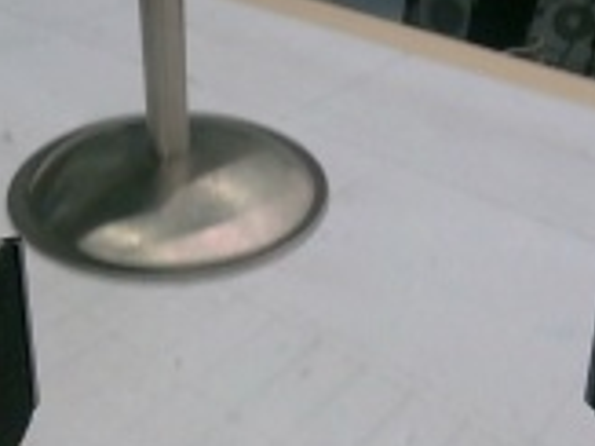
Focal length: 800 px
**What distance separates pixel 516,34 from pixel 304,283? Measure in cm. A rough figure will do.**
175 cm

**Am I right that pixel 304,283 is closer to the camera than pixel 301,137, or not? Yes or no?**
yes

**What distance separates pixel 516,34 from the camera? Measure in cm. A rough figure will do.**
193 cm

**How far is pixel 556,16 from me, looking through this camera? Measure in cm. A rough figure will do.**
180 cm

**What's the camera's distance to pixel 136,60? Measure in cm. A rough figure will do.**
50 cm

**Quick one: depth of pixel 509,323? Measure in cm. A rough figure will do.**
30 cm

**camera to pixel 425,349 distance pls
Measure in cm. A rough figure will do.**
29 cm

